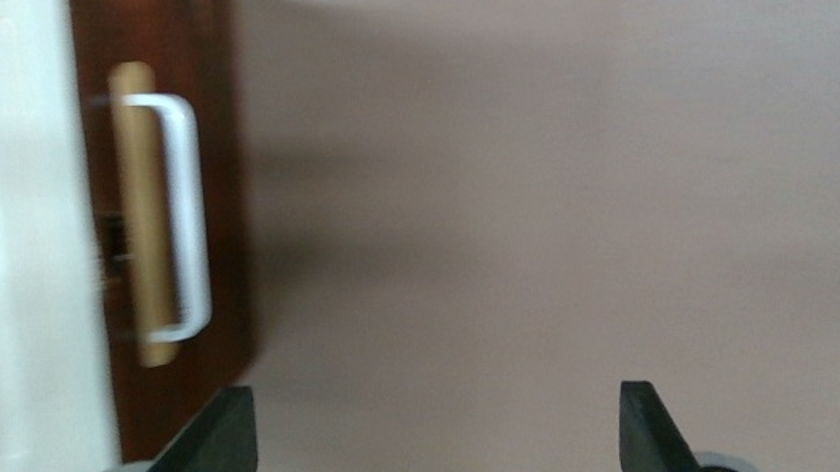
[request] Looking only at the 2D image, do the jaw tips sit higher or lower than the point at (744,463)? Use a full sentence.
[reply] In the 2D image, the jaw tips appear higher than the point at (744,463).
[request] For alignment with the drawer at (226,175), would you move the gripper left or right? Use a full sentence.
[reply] Compared with the jaws, the drawer at (226,175) is off to the left.
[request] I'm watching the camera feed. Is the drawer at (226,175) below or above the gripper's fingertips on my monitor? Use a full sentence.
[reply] The drawer at (226,175) appears above the gripper's fingertips in the frame.
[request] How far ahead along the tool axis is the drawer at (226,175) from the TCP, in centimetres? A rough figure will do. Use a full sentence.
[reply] Measured along the approach axis, the fingertips are short of the drawer at (226,175) by 36 centimetres.
